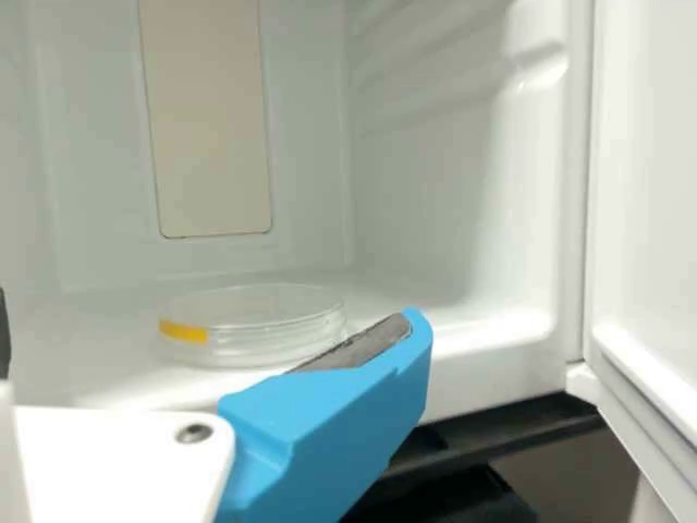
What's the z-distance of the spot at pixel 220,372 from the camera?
0.210m.
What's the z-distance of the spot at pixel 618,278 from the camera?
0.213m.
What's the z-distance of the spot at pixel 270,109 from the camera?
0.432m.
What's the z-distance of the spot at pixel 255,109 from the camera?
0.428m.
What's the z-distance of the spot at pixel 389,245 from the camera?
0.402m.
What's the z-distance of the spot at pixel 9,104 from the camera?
0.352m.
